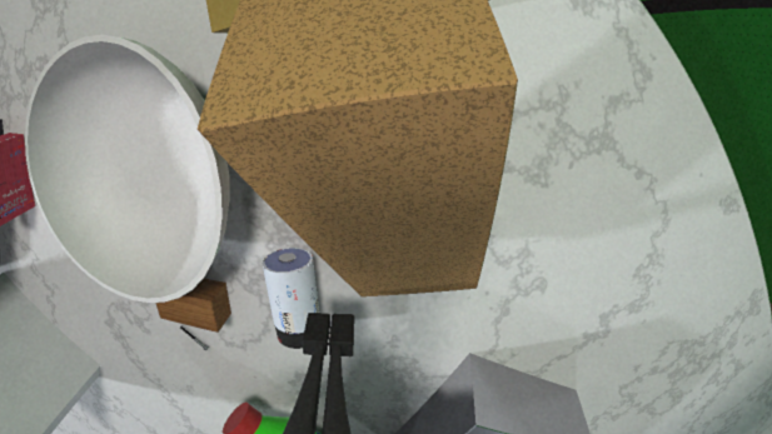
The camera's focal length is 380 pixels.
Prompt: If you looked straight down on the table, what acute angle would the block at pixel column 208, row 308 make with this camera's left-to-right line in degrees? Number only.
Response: 3

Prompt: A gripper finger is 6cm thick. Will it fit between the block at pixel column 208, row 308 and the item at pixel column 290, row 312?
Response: Nope

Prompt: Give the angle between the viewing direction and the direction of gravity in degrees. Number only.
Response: 24

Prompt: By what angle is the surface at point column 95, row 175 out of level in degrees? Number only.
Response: 34

